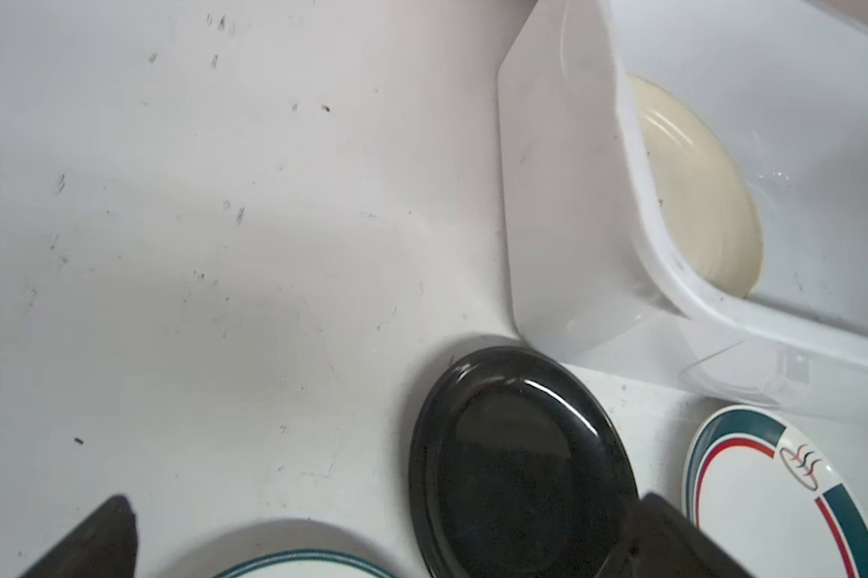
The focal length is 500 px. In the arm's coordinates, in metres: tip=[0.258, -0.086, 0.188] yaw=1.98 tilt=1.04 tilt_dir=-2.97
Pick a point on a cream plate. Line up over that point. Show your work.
Cream plate: pixel (772, 505)
Spot straight below the gripper: (238, 539)
Error right in the picture ≈ 0.364 m
Error up in the picture ≈ 0.015 m
Picture right, in the arm's axes = (cos(yaw), sin(yaw)) = (cos(1.98), sin(1.98)) = (-0.398, 0.917)
Picture up, in the arm's axes = (-sin(yaw), cos(yaw)) = (-0.917, -0.398)
Move = error right · picture right + error up · picture up = 0.364 · (-0.398, 0.917) + 0.015 · (-0.917, -0.398) = (-0.159, 0.328) m
New position = tip + move = (0.258, -0.086) + (-0.159, 0.328) = (0.099, 0.242) m
Length of the move = √((-0.159)² + 0.328²) = 0.365 m
Already lined up (within 0.02 m)? 0.365 ≥ 0.02, so no
